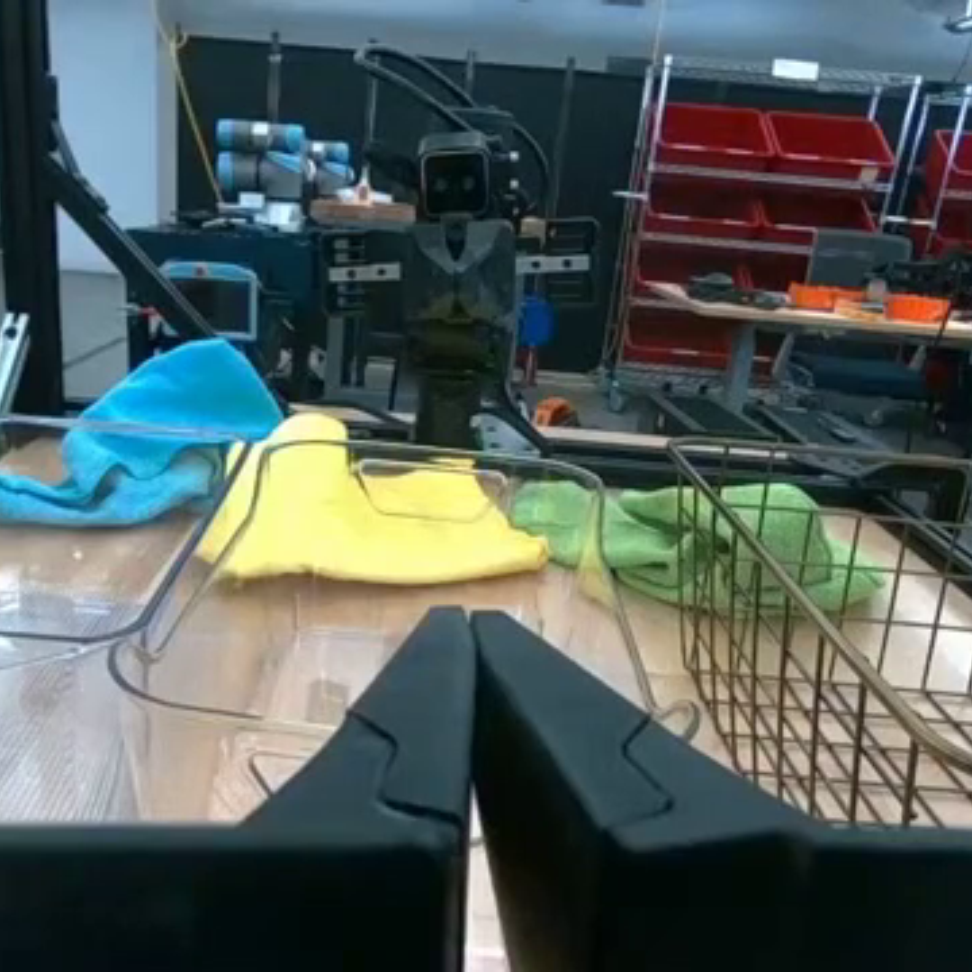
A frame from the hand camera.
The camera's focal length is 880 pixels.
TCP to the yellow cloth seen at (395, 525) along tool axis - 0.414 m.
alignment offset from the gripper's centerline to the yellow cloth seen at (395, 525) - Left 0.010 m; down 0.160 m.
